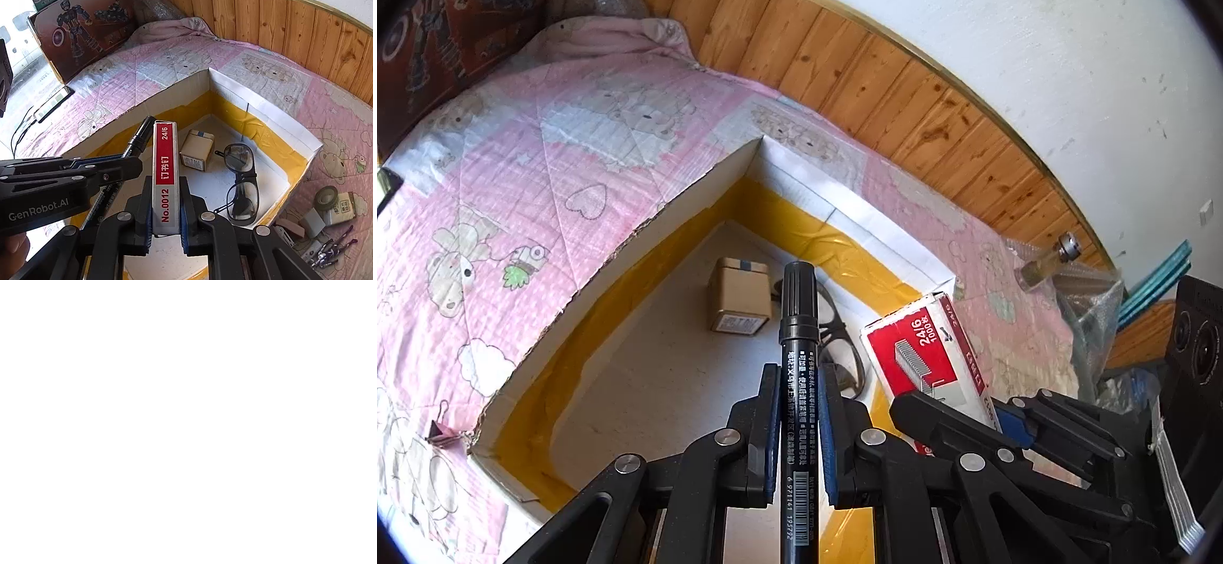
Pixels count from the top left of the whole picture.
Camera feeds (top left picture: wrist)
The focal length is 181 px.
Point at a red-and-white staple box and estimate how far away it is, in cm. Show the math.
Position in the image: (165, 167)
Endpoints: (152, 178), (179, 178)
Apparent span = 179 - 152 = 27 px
Actual span ~ 1.4 cm
Distance = focal length * actual span / apparent span = 181 * 1.4 / 27 = 9.4 cm
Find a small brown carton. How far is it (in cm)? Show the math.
Position in the image: (197, 150)
Endpoints: (190, 167), (202, 132)
Apparent span = sqrt((202 - 190)**2 + (167 - 132)**2) = 37 px
Actual span ~ 6.3 cm
Distance = focal length * actual span / apparent span = 181 * 6.3 / 37 = 30.8 cm
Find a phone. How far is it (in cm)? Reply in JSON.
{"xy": [53, 104], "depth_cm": 56.3}
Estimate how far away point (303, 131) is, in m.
0.18
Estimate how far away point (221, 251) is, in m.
0.06
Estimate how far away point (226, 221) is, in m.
0.07
